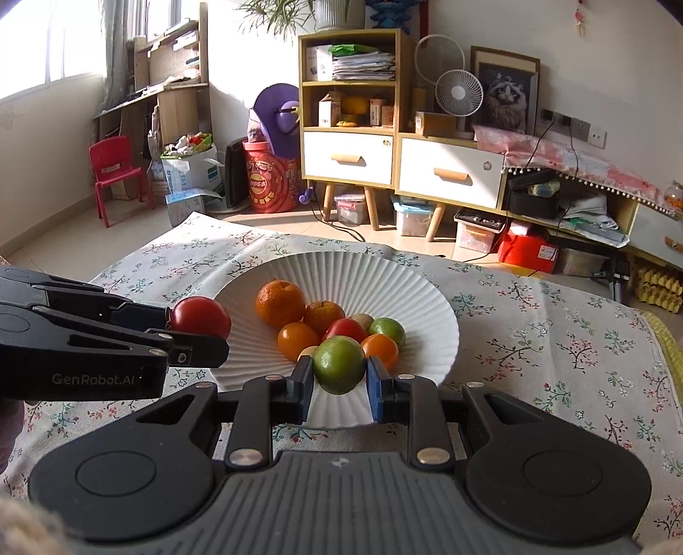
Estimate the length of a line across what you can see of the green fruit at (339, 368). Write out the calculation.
Physical span ~ 2.6 cm
Edges: (339, 336), (339, 395)
Span in the image = 395 - 336 = 59 px
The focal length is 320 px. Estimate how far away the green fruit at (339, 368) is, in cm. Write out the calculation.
Distance from the camera = focal length * physical span / span in the image = 320 * 2.6 / 59 = 14.1 cm
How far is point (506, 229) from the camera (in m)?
1.009
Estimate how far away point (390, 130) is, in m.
0.981
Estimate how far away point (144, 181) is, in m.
1.564
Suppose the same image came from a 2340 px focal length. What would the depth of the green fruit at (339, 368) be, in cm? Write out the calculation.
Distance from the camera = focal length * physical span / span in the image = 2340 * 2.6 / 59 = 103.1 cm
